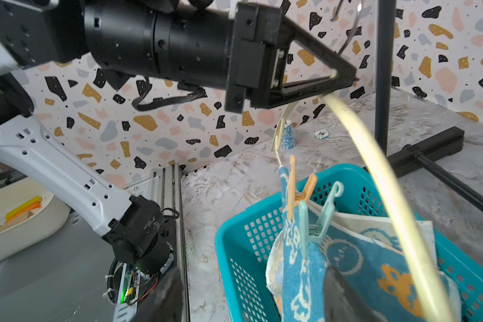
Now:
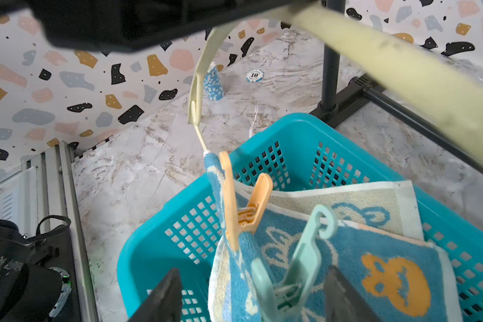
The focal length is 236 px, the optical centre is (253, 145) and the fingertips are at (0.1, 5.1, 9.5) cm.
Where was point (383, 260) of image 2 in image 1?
[398, 272]
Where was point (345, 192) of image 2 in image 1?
[379, 222]
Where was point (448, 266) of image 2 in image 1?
[456, 293]
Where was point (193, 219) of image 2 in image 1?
[263, 224]
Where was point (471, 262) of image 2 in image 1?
out of view
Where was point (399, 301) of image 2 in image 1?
[406, 302]
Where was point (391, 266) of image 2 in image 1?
[404, 278]
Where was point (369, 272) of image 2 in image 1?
[385, 276]
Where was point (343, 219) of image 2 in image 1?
[373, 239]
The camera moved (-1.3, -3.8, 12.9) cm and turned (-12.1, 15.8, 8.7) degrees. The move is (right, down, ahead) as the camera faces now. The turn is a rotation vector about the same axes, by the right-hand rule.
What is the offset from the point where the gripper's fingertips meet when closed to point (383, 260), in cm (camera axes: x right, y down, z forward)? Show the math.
Same point in image 1: (398, 272)
Lens distortion: small
Without the rotation = (398, 272) rotated by (12.1, -15.8, -8.7) degrees = (323, 189)
Disparity in y = 189 - 260 = -71 px
Pixels from centre = 189 - 145 = 44 px
Depth = (focal length × move down - pixels from centre × move ahead) / disparity = (236 × (-3.8) - 44 × 12.9) / (-71) = (-896.8 - 567.6) / (-71) = -1464.4 / (-71) = 20.6 cm
Right of the camera ≈ 11.4 cm
Down from the camera ≈ 9.4 cm
Offset = (right, down, depth) - fingertips = (11.4, 9.4, 20.6) - (0.1, 5.1, 9.5) = (11.3, 4.3, 11.1) cm
Between the fingers? no
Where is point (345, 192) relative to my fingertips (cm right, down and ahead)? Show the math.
Same point in image 1: (379, 222)
Lens distortion: small
Without the rotation = (379, 222) rotated by (12.1, -15.8, -8.7) degrees = (307, 152)
Disparity in y = 152 - 192 = -40 px
Pixels from centre = 152 - 145 = 7 px
Depth = (focal length × move down - pixels from centre × move ahead) / disparity = (236 × (-3.8) - 7 × 12.9) / (-40) = (-896.8 - 90.3) / (-40) = -987.1 / (-40) = 24.7 cm
Right of the camera ≈ 9.7 cm
Down from the camera ≈ 4.6 cm
Offset = (right, down, depth) - fingertips = (9.7, 4.6, 24.7) - (0.1, 5.1, 9.5) = (9.6, -0.5, 15.2) cm
Between the fingers? no
